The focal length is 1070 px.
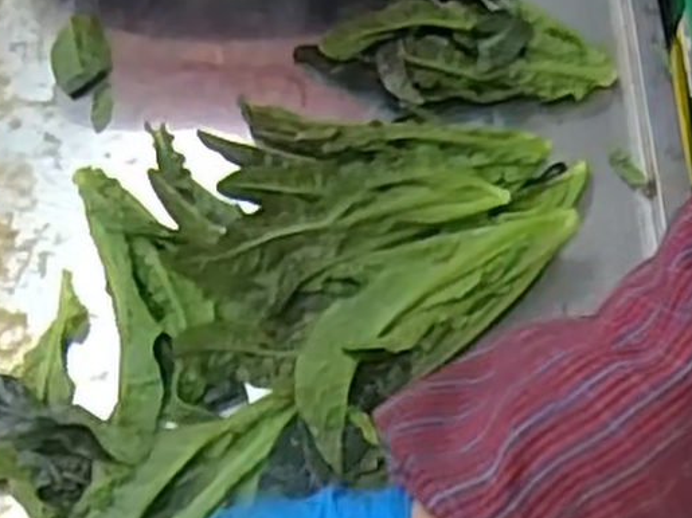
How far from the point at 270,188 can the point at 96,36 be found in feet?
0.688

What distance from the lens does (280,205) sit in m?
0.555

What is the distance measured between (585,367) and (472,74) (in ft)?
1.015

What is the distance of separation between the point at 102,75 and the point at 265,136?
127 millimetres

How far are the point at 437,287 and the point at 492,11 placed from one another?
0.620 ft

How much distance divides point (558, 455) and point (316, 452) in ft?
0.550

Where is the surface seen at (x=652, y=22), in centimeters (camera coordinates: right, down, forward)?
(19.0, -14.7, 63.7)

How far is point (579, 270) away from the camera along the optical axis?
0.603 meters

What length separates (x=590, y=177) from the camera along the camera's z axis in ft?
1.982

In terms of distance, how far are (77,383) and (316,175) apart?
0.166 meters

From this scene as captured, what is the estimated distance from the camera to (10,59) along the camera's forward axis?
68.3 cm

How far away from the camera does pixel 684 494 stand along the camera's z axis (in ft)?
1.143

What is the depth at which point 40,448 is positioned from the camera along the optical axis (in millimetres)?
546

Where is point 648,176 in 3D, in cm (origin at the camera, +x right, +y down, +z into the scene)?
(17.7, -4.8, 60.9)

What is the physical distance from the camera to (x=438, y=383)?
1.244 feet

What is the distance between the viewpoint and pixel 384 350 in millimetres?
522

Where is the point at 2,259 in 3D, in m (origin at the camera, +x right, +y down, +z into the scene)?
(-0.189, -0.002, 0.622)

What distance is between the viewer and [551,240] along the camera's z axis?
0.560 metres
